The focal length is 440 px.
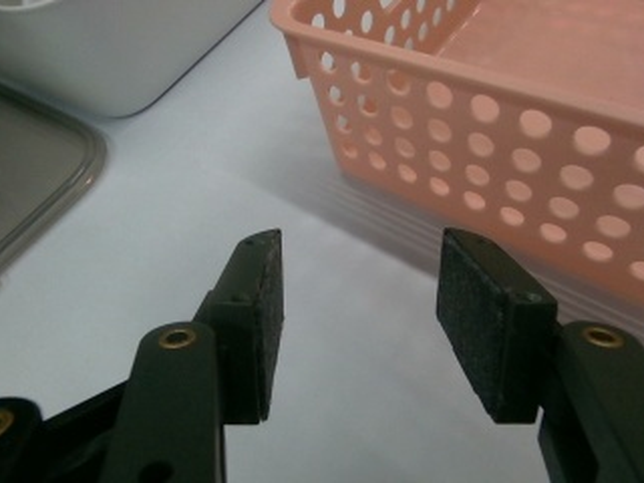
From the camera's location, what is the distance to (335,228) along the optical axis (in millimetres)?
202

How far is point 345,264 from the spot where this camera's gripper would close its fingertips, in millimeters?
78

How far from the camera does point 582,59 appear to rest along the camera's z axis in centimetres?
22.6

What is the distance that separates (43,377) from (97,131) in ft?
0.51

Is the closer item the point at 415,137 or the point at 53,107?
the point at 415,137

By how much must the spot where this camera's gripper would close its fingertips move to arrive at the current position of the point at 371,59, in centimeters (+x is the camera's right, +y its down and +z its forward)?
(0.5, -6.3, 2.4)

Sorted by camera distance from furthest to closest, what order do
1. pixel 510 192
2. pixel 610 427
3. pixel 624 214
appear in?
pixel 510 192, pixel 624 214, pixel 610 427

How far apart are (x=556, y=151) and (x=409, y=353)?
0.09 m

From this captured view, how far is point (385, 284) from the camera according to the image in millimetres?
181

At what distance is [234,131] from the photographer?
0.832ft

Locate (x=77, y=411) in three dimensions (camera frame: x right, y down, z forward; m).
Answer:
(-0.036, 0.025, 0.064)

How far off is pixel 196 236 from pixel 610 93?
215 mm

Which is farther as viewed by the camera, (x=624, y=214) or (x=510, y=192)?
(x=510, y=192)

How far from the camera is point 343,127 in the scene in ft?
0.61

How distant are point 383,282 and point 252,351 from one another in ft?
0.38

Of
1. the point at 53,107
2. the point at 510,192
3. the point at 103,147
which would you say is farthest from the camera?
the point at 53,107

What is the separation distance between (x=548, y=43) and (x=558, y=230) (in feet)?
0.47

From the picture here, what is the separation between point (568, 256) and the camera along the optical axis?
0.517 feet

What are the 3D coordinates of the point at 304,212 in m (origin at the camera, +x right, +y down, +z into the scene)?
(-0.008, -0.014, 0.211)

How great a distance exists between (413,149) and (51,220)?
19.9 cm

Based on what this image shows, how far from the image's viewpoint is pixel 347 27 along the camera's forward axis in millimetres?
184

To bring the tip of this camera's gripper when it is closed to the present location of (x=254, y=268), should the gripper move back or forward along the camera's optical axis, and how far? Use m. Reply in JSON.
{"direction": "back", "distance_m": 0.028}

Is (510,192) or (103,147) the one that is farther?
(103,147)

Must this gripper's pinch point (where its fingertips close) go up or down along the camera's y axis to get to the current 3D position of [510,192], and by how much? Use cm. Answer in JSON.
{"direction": "up", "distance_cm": 2.3}

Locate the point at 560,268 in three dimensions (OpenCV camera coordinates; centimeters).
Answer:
(9.3, 1.1, 16.8)

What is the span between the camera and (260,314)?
75 millimetres

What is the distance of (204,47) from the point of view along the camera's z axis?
11.62 inches
